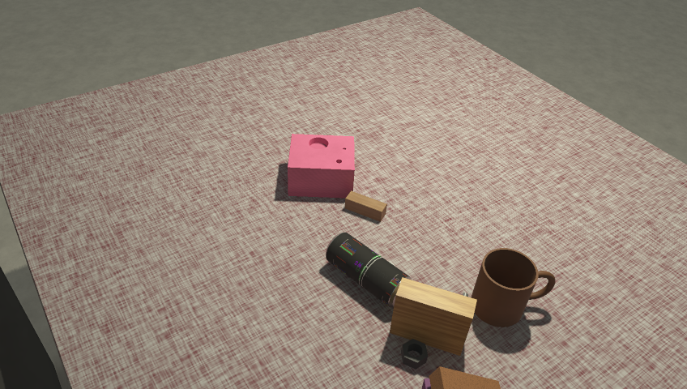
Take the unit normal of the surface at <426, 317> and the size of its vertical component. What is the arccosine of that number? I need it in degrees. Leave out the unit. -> 90
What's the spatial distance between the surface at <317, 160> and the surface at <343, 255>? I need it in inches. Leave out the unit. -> 8.1
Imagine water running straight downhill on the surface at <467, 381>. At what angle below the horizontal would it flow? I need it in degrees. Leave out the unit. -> 24
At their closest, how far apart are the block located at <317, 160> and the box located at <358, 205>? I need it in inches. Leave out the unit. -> 0.3
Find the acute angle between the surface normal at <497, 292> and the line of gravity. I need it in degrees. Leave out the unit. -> 90
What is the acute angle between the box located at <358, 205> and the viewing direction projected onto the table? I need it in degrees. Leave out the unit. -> 66
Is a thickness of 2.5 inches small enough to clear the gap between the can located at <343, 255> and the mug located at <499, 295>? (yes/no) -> Yes.
